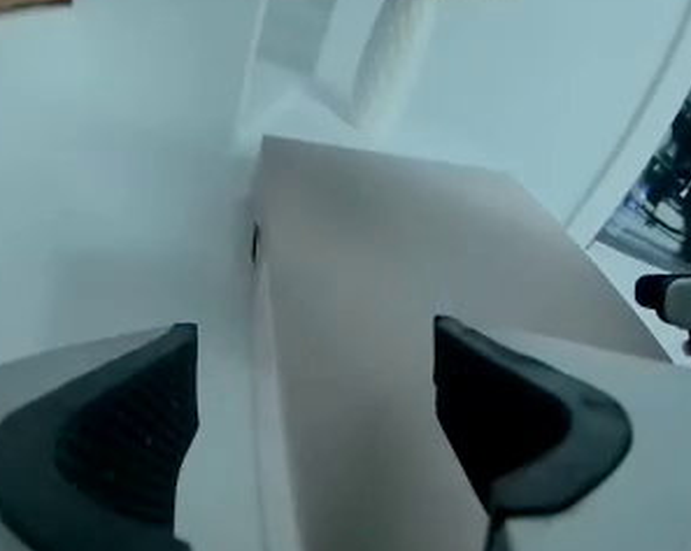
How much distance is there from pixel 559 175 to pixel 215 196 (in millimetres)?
898

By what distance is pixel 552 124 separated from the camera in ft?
2.446

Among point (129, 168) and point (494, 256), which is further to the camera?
point (129, 168)

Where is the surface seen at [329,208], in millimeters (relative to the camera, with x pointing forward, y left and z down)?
(159, 7, -30)

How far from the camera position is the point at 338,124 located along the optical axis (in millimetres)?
417

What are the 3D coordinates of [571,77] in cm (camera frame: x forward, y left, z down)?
(66.3, -54.3, -41.7)

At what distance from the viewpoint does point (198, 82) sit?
0.880 ft

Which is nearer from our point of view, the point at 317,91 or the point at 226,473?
the point at 226,473

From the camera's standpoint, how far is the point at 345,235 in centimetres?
14.8

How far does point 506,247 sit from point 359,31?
43.2 cm

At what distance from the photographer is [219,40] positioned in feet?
0.781

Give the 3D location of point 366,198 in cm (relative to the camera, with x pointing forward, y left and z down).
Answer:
(16.5, -1.0, -3.6)

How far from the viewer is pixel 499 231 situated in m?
0.181

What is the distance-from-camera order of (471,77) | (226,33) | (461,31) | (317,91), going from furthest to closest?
1. (471,77)
2. (461,31)
3. (317,91)
4. (226,33)

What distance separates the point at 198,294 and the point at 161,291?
0.022 metres

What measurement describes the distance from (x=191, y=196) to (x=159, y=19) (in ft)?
0.566

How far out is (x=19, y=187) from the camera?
188 mm

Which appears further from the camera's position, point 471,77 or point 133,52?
point 471,77

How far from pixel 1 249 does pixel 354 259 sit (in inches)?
8.25

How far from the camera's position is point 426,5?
30.7 cm

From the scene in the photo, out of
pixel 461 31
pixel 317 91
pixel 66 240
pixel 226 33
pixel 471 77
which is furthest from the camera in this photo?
pixel 471 77

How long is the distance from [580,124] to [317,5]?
70.8 cm

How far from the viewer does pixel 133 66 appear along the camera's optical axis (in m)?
0.268
